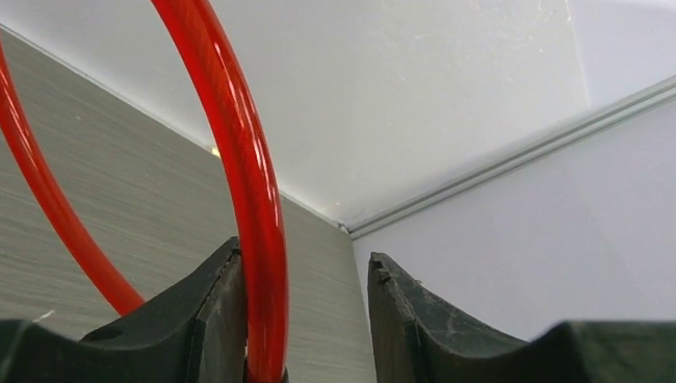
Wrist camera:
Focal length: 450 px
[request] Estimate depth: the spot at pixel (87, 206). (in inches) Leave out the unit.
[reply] 20.1
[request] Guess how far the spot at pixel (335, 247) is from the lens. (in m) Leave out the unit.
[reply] 1.012
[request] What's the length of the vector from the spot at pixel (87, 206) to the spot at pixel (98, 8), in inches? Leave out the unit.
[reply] 9.6
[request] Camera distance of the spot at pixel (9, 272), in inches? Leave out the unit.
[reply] 16.1
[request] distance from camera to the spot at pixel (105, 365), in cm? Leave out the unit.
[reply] 4.2
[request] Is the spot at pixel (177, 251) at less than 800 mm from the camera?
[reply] Yes
